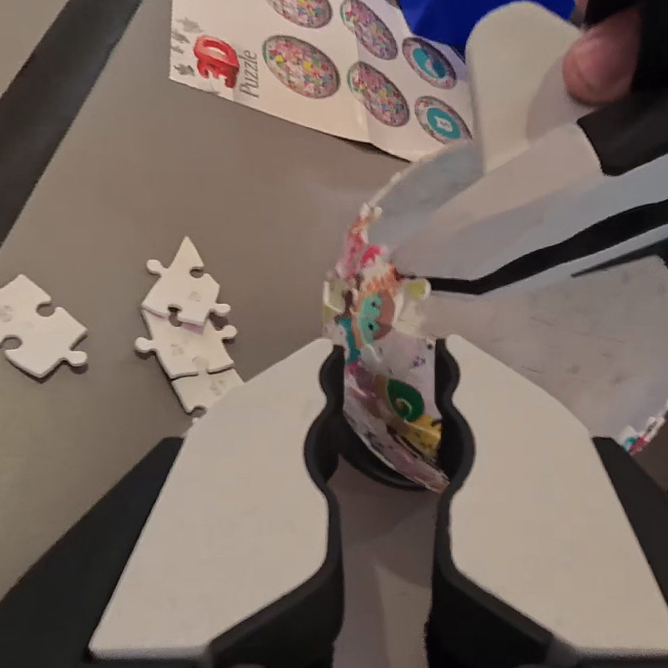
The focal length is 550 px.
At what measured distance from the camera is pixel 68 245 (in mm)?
221

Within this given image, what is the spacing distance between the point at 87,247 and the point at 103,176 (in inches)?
1.40

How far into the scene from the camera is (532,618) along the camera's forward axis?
0.196 feet

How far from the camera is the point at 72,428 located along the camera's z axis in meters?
0.19

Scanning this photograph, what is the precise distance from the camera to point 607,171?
113 millimetres

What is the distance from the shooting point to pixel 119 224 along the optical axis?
234 millimetres

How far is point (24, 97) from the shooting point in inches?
9.60

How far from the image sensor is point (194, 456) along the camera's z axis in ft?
0.30

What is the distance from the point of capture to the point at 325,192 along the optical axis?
294mm

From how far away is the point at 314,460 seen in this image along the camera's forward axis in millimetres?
93

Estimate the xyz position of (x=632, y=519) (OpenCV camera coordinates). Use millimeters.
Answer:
(43, 27, 71)

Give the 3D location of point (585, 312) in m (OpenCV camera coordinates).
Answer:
(0.098, -0.007, 0.202)

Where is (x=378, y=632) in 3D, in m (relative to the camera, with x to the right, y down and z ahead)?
(0.018, 0.114, 0.196)
